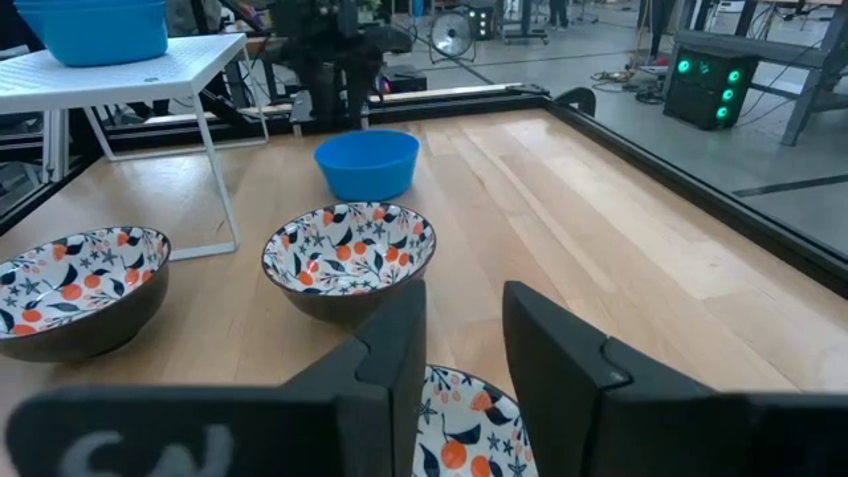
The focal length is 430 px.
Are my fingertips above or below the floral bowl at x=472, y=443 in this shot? above
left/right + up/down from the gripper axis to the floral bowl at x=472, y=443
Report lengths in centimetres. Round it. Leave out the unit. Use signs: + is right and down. [1, 10]
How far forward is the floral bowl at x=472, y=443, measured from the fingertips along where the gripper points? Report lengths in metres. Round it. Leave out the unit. 0.05
